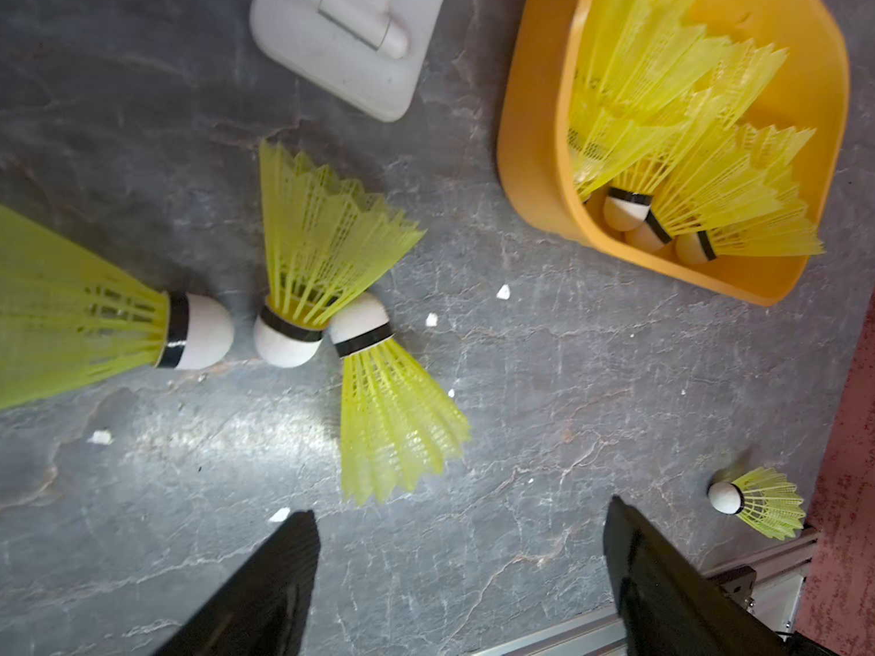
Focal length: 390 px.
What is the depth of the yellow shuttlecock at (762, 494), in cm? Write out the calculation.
Actual size ≈ 6.0 cm
Edge pixels: (747, 523), (775, 470)
Size in the image = √((775 - 747)² + (523 - 470)²) = 60 px
Depth = focal length × actual size / size in the image = 390 × 6.0 / 60 = 39.0 cm
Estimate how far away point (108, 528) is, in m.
0.157
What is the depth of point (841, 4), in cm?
36.1
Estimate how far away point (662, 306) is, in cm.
30.8
